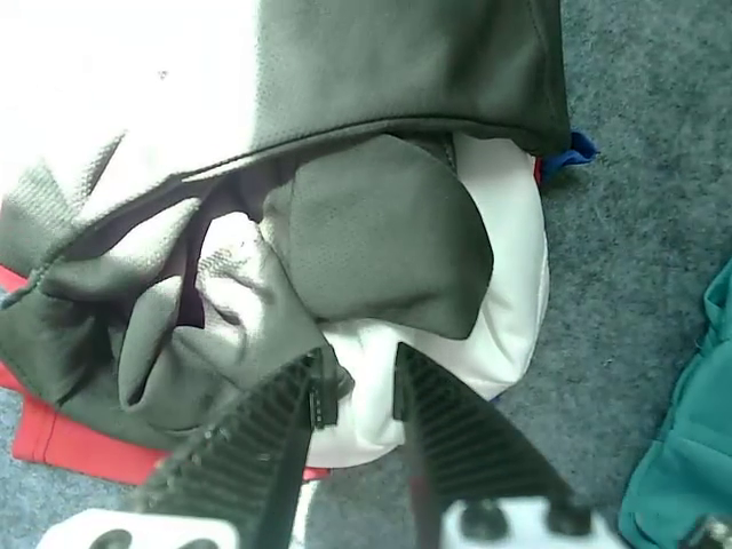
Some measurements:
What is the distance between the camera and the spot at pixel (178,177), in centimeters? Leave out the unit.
12.9
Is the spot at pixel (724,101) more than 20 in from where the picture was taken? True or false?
false
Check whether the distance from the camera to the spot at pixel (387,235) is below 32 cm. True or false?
true
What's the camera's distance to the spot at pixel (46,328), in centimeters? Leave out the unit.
14.8
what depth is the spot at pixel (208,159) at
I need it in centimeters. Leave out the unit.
12.8
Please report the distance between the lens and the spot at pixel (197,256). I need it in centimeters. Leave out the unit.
15.4
